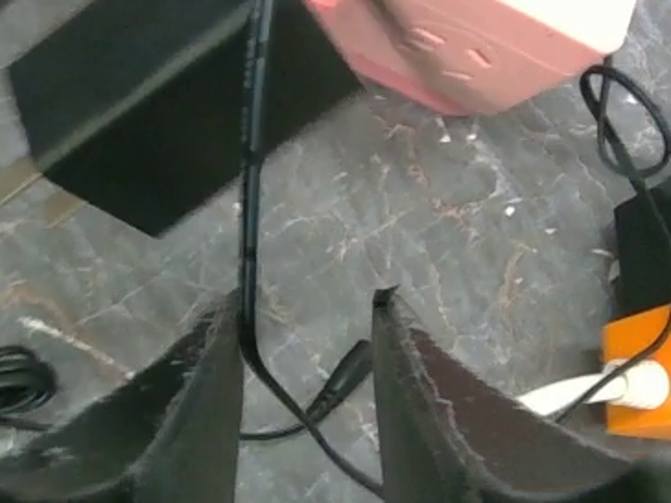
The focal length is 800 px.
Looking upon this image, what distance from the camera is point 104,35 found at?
123mm

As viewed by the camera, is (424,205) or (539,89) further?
(424,205)

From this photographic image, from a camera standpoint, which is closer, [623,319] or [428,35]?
[428,35]

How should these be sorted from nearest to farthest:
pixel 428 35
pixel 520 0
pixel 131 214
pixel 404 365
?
pixel 404 365, pixel 131 214, pixel 520 0, pixel 428 35

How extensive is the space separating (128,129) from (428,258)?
138 millimetres

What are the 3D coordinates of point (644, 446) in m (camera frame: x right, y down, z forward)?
(0.095, 0.060, 0.249)

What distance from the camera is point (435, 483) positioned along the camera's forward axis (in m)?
0.067

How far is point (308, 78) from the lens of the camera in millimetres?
131

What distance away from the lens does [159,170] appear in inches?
5.29

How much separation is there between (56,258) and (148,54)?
0.101 meters

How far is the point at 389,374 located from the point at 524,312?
153mm

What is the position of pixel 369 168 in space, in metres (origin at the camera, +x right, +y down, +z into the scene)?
(0.011, -0.026, 0.247)

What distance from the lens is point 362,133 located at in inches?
9.83

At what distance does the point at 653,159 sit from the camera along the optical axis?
11.43 inches

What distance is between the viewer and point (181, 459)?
0.245 ft

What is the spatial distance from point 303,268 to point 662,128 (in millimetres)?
141

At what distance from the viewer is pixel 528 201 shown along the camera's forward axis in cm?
26.5

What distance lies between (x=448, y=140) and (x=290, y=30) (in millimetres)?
144

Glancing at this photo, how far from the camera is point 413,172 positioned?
0.252 metres

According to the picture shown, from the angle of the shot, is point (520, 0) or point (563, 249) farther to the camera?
point (563, 249)

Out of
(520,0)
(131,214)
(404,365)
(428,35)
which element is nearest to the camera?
(404,365)

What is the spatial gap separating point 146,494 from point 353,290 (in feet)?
0.568

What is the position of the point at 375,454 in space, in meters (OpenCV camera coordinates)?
(0.011, 0.055, 0.220)
